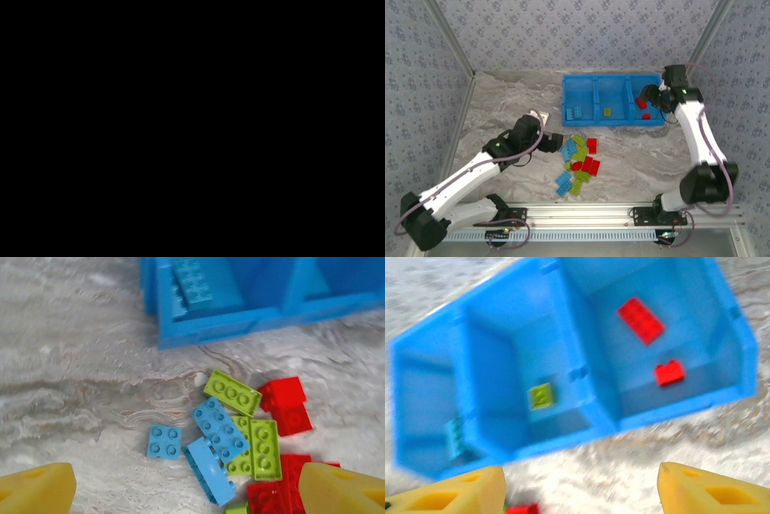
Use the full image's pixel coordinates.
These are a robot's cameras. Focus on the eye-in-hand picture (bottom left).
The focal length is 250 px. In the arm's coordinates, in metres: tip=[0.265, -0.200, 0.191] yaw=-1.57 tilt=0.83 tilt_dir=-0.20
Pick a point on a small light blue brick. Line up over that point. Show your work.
Small light blue brick: pixel (165, 442)
Going straight down, the gripper lands at: (149, 476)
Offset right in the image ≈ 0.013 m
Offset up in the image ≈ 0.033 m
Image right, in the arm's axes = (cos(yaw), sin(yaw)) = (cos(-1.57), sin(-1.57)) = (0.001, -1.000)
Image up, in the arm's axes = (-sin(yaw), cos(yaw)) = (1.000, 0.001)
Move = offset right × image right + offset up × image up = 0.013 × (0.001, -1.000) + 0.033 × (1.000, 0.001) = (0.033, -0.013) m
Target = tip + move = (0.265, -0.200) + (0.033, -0.013) = (0.298, -0.213) m
Distance to move = √(0.033² + (-0.013)²) = 0.035 m
Lined up before moving (within 0.02 m)? 0.035 ≥ 0.02, so no
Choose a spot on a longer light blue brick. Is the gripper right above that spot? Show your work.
Longer light blue brick: pixel (220, 429)
Going straight down, the gripper lands at: (149, 476)
Offset right in the image ≈ 0.066 m
Offset up in the image ≈ 0.046 m
Image right, in the arm's axes = (cos(yaw), sin(yaw)) = (cos(-1.57), sin(-1.57)) = (0.001, -1.000)
Image up, in the arm's axes = (-sin(yaw), cos(yaw)) = (1.000, 0.001)
Move = offset right × image right + offset up × image up = 0.066 × (0.001, -1.000) + 0.046 × (1.000, 0.001) = (0.046, -0.066) m
Target = tip + move = (0.265, -0.200) + (0.046, -0.066) = (0.311, -0.266) m
Distance to move = √(0.046² + (-0.066)²) = 0.080 m
Lined up (within 0.02 m)? 0.080 ≥ 0.02, so no
